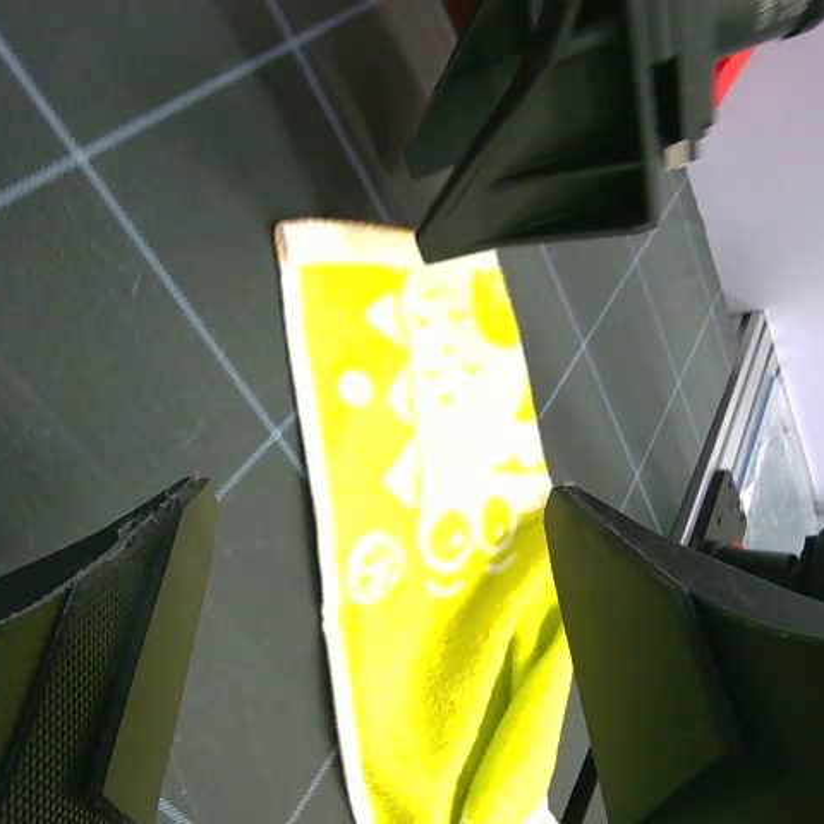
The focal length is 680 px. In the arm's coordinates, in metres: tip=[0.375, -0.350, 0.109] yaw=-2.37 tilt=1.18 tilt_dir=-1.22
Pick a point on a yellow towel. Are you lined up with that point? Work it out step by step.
Yellow towel: pixel (448, 651)
Where the gripper would land if lowered vertically: (177, 499)
Error right in the image ≈ 0.128 m
Error up in the image ≈ -0.066 m
Image right, in the arm's axes = (cos(yaw), sin(yaw)) = (cos(-2.37), sin(-2.37)) = (-0.717, -0.697)
Image up, in the arm's axes = (-sin(yaw), cos(yaw)) = (0.697, -0.717)
Move = error right × image right + error up × image up = 0.128 × (-0.717, -0.697) + (-0.066) × (0.697, -0.717) = (-0.138, -0.042) m
Target = tip + move = (0.375, -0.350) + (-0.138, -0.042) = (0.237, -0.392) m
Length of the move = √((-0.138)² + (-0.042)²) = 0.144 m
Lined up (within 0.02 m)? 0.144 ≥ 0.02, so no
